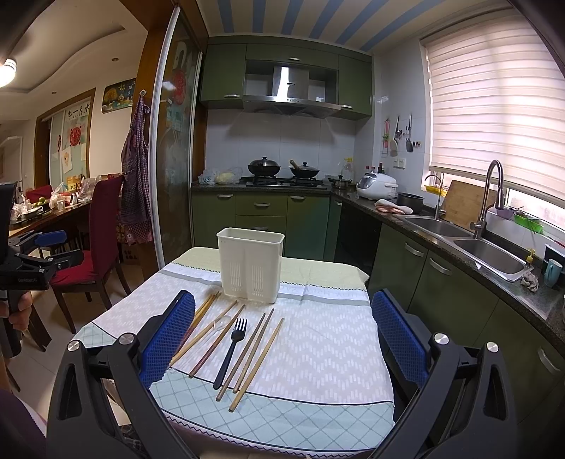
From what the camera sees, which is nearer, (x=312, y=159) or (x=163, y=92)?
(x=163, y=92)

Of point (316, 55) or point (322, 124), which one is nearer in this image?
point (316, 55)

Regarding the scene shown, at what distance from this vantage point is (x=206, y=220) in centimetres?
193.0

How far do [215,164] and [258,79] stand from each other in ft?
3.684

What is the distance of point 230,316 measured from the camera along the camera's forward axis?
440 mm

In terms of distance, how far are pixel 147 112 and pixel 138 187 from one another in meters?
0.515

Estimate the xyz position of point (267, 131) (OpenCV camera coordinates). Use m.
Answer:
(-0.151, -1.124, 2.231)

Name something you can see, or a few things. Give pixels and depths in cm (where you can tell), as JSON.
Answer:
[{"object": "cluttered dining table", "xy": [42, 208]}, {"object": "red chair", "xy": [101, 244], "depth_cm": 96.1}, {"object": "double sink", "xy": [470, 244]}, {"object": "fork", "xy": [231, 348], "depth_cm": 35.0}]

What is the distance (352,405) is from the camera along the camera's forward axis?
0.240 m

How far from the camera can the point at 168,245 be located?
1.365 m

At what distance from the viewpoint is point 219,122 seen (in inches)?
84.07

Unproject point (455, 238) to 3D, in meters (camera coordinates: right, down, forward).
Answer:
(0.822, 0.025, 0.780)

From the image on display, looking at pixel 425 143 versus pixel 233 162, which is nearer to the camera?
pixel 425 143

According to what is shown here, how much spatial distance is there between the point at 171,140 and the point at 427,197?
76.23 inches

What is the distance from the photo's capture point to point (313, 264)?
701mm

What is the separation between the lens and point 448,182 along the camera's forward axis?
1.185m

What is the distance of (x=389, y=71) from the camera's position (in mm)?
1562

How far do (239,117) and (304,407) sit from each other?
2.497 metres
